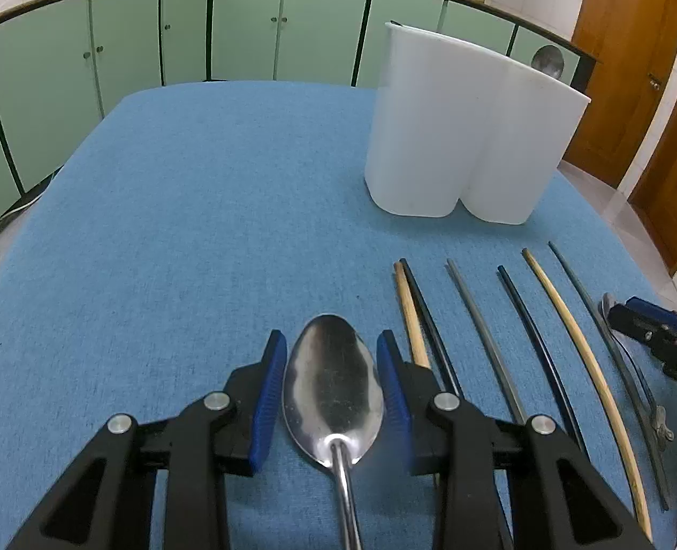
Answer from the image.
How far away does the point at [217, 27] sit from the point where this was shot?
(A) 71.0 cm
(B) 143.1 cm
(B) 143.1 cm
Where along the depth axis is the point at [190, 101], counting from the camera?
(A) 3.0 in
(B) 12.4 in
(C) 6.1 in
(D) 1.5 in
(B) 12.4 in
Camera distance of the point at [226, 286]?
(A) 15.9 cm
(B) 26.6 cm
(A) 15.9 cm
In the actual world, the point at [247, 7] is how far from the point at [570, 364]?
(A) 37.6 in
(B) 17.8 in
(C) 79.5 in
(C) 79.5 in
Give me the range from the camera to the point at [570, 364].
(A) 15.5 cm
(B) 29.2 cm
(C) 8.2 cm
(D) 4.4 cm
(A) 15.5 cm
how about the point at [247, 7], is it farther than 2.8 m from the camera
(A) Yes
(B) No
(B) No
